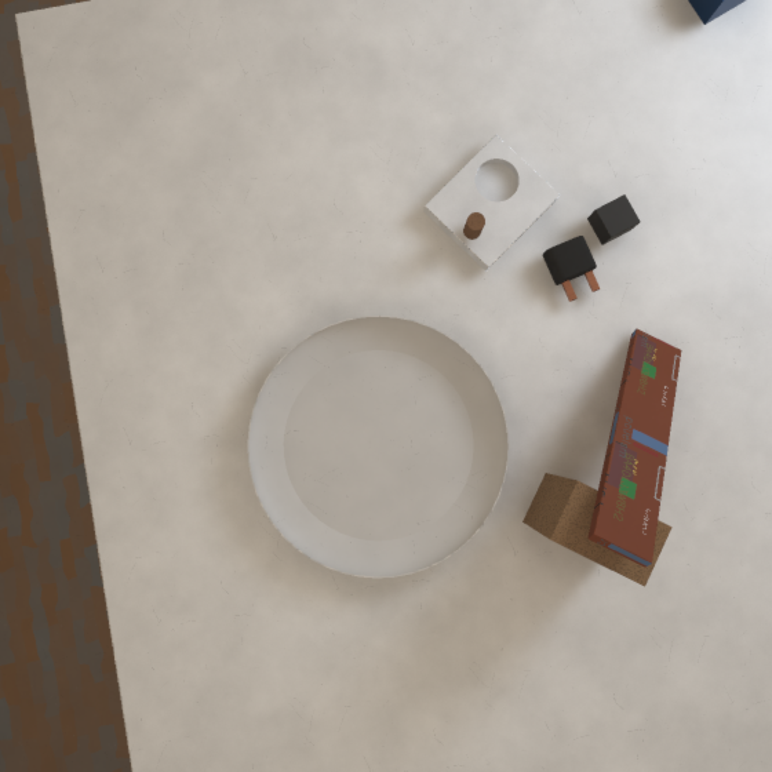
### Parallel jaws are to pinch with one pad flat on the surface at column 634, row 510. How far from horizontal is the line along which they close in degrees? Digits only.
56

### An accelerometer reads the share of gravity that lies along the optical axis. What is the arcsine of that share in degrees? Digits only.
86

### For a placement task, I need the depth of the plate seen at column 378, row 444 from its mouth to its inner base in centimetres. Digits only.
2

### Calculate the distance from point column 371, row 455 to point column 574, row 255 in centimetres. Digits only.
25

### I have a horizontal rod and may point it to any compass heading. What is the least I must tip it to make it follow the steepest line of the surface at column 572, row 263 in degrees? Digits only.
0

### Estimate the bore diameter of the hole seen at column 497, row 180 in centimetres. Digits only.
4

